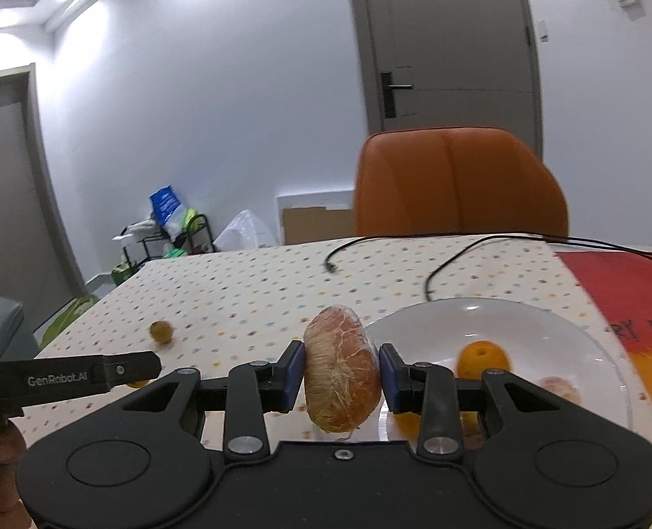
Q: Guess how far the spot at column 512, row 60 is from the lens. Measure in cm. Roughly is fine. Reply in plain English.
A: Measured from the camera, the spot at column 512, row 60 is 121 cm away.
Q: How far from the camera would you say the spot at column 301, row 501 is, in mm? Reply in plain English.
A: The z-distance from the camera to the spot at column 301, row 501 is 43 mm.
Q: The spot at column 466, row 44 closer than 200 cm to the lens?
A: yes
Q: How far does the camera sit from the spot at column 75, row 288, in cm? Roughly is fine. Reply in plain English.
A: The depth of the spot at column 75, row 288 is 226 cm.
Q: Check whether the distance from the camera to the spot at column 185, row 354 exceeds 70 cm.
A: no
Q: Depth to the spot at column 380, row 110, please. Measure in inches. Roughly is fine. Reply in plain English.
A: From the viewpoint of this photo, the spot at column 380, row 110 is 58 in away.
